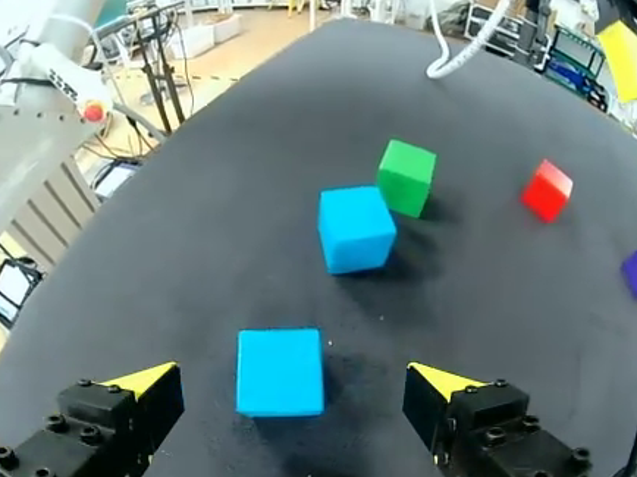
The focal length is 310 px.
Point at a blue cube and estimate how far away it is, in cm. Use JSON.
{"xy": [355, 222], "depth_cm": 13.8}
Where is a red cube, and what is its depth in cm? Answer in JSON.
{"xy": [548, 193], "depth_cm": 16.3}
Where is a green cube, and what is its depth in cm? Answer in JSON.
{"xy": [407, 166], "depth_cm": 16.0}
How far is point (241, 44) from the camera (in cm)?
235.6
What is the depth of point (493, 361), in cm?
12.8
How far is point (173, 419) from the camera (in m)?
0.093
